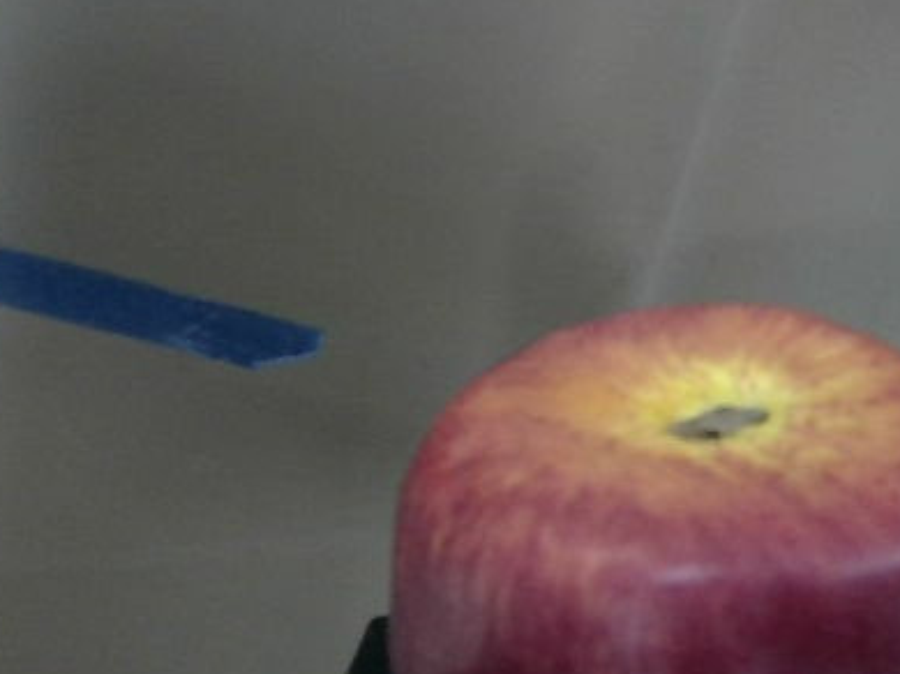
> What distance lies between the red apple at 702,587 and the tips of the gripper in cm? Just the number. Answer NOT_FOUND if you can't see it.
4.2
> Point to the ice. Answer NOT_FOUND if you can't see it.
NOT_FOUND
